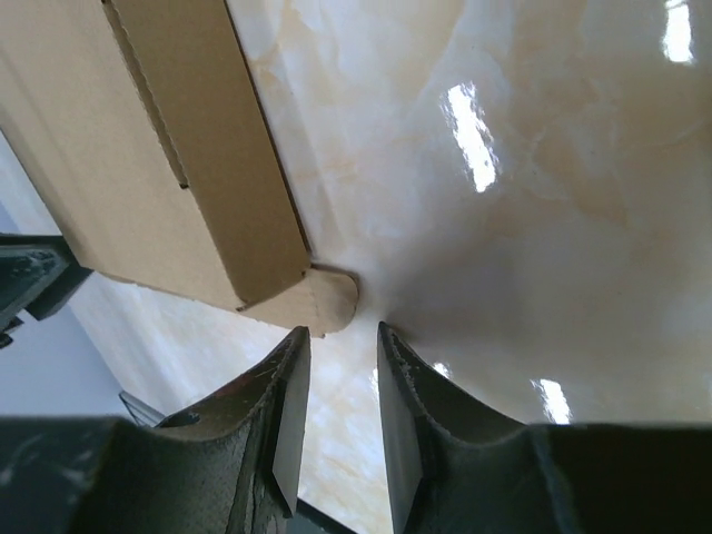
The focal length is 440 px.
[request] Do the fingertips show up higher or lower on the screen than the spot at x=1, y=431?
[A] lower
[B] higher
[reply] B
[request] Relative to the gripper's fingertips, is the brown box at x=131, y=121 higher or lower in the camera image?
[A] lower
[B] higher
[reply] B
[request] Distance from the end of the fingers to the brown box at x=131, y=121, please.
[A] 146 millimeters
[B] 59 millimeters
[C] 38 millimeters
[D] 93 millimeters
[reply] D
